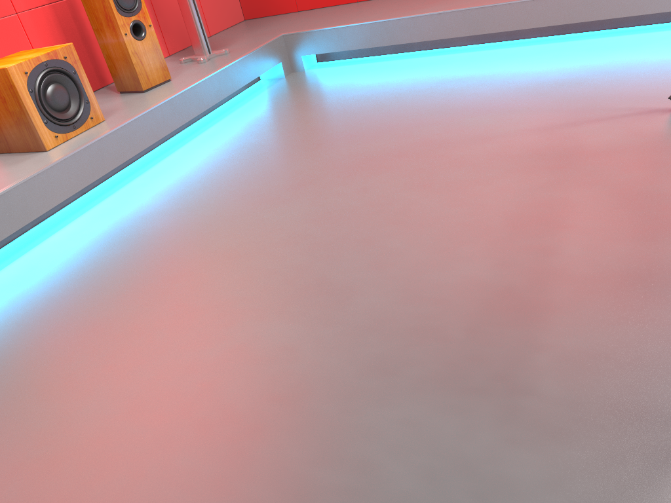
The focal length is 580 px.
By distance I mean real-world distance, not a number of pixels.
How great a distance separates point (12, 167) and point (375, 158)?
4.86 ft

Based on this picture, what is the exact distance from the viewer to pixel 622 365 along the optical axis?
114 centimetres

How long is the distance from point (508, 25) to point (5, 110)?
8.32 ft

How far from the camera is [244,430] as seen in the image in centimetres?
120

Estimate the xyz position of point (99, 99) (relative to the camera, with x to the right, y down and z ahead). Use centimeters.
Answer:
(-130, -84, 320)

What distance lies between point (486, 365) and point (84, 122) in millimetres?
2188

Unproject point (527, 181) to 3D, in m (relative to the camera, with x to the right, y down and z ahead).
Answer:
(0.62, -0.23, 1.88)

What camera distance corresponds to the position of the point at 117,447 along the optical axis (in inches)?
48.8

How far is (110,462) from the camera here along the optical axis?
1208 millimetres

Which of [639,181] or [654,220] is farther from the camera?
[639,181]

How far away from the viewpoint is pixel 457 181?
78.2 inches

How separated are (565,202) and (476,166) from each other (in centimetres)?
42

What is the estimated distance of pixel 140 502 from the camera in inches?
43.5

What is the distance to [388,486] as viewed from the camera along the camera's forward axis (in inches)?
40.1

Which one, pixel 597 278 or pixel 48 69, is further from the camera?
pixel 48 69

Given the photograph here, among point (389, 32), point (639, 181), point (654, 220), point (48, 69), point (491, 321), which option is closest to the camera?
point (491, 321)

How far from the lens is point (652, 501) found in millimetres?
899

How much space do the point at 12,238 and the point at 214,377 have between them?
4.86 feet

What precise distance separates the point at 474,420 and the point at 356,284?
0.57 metres

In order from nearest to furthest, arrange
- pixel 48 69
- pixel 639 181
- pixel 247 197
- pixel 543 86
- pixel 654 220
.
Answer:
pixel 654 220
pixel 639 181
pixel 247 197
pixel 48 69
pixel 543 86

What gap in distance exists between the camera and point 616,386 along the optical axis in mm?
1101

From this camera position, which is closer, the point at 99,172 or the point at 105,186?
the point at 99,172

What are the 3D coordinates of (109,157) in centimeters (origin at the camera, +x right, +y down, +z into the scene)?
(-99, -41, 255)
